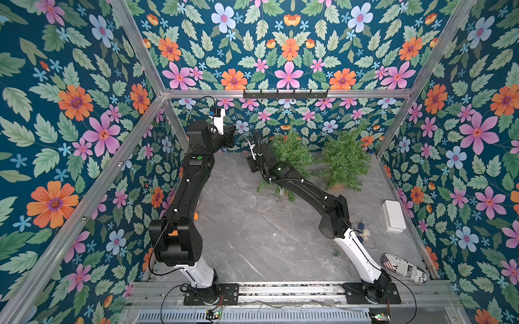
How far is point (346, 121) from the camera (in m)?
1.095
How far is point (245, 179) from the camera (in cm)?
110.9
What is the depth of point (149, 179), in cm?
89.5
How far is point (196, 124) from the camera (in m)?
0.614
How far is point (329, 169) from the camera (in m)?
0.981
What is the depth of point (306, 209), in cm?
98.8
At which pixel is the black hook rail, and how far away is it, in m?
(246, 95), 0.933 m
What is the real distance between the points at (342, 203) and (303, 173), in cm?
23.6
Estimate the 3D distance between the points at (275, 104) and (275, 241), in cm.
67.2
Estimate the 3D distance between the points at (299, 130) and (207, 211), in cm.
66.4
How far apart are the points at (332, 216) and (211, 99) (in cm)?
80.1
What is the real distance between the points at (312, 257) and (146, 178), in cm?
80.1
